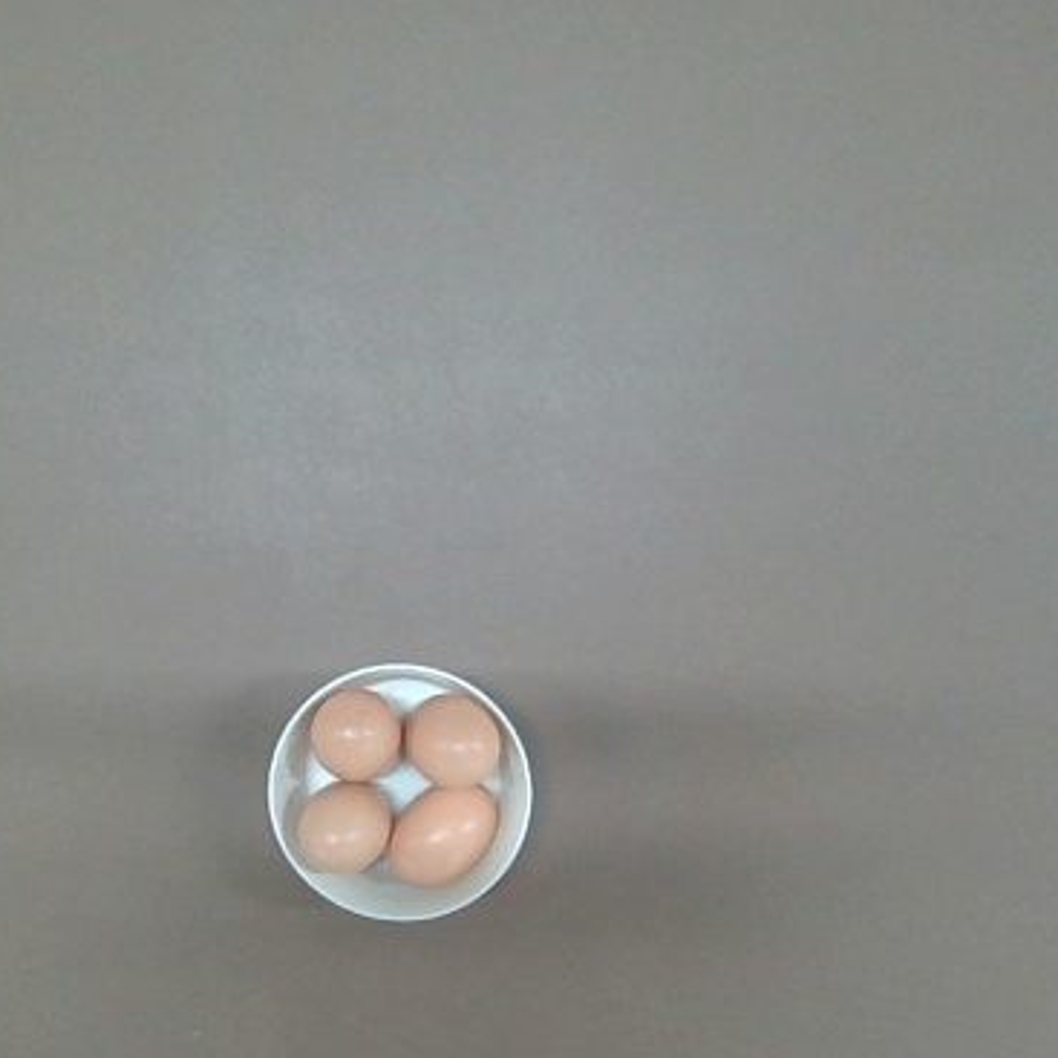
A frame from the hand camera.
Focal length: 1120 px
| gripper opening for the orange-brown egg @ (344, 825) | 4 centimeters |
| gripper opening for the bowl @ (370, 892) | 12 centimeters |
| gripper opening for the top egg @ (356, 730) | 4 centimeters |
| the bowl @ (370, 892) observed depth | 52 centimeters |
